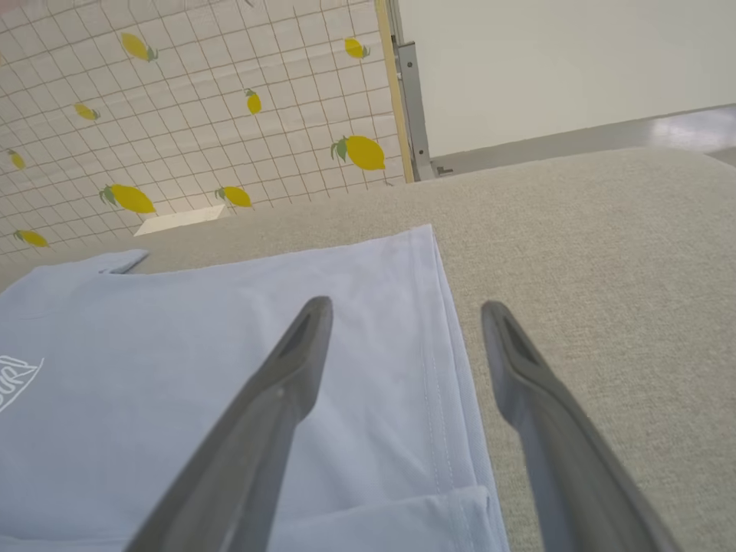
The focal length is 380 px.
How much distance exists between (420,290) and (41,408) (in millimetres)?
270

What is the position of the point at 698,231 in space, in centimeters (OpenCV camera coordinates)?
(24.4, -3.3, 26.1)

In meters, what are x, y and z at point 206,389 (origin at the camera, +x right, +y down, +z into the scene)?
(-0.101, 0.071, 0.243)

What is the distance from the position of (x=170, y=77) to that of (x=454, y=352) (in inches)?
33.43

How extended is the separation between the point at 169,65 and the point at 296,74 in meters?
0.251

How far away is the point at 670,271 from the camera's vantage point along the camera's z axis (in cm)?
23.6

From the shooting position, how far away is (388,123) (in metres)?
0.838

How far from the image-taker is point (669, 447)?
6.40 inches

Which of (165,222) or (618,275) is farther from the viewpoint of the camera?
(165,222)

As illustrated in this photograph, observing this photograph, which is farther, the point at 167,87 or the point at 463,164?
the point at 463,164

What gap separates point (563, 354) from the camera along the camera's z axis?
206 millimetres

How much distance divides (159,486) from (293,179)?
2.652ft

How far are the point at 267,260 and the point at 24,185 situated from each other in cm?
99.4

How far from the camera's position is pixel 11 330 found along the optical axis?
34.2cm

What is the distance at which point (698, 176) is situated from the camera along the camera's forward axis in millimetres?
320

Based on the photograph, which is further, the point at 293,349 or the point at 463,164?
the point at 463,164

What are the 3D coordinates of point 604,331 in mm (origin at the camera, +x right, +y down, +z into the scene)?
(138, 33, 212)

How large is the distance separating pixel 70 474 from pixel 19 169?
1.033 m

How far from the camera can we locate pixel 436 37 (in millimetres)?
868

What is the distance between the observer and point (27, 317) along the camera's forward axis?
1.163 feet

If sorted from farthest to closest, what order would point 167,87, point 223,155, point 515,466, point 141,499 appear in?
1. point 223,155
2. point 167,87
3. point 141,499
4. point 515,466

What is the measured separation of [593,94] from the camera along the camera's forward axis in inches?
37.29

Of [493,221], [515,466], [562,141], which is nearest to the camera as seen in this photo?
[515,466]
